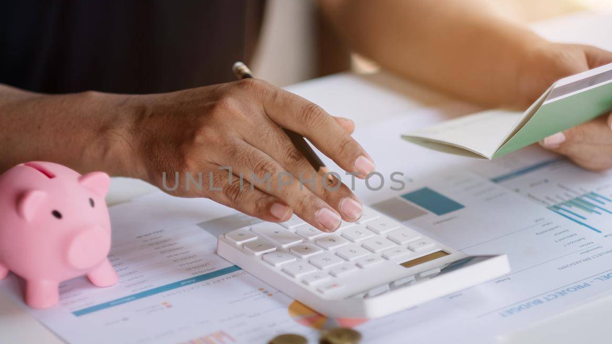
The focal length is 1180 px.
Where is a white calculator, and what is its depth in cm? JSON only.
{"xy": [357, 264], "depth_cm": 67.7}
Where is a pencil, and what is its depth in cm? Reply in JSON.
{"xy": [293, 135], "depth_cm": 74.5}
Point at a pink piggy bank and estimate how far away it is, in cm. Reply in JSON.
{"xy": [48, 228], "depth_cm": 63.6}
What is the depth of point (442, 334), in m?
0.63
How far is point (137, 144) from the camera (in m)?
0.76
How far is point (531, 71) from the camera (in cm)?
90.6
